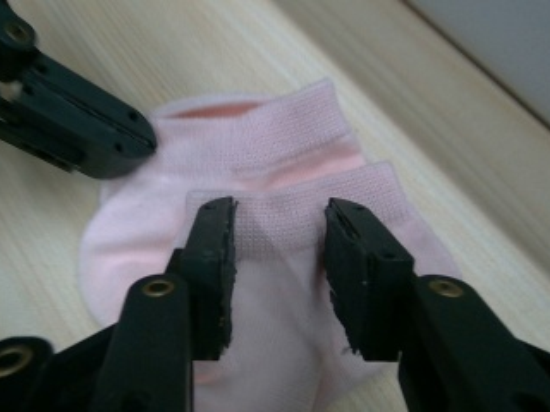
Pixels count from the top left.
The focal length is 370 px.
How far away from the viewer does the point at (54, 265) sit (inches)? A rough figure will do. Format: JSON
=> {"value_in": 5}
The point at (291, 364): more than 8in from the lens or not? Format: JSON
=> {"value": false}
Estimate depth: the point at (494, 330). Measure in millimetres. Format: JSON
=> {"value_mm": 57}
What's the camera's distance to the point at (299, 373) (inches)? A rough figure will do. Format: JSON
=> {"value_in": 4}
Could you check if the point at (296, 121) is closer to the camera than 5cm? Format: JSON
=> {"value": false}
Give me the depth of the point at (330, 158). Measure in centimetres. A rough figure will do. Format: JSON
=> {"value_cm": 10}
